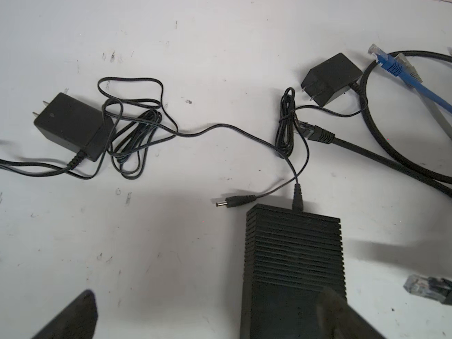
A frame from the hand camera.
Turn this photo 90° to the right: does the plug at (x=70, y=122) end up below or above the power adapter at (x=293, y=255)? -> Above
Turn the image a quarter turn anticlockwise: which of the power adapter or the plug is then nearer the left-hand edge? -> The plug
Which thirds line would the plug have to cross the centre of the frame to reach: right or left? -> Right
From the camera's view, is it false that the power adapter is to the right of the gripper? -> No
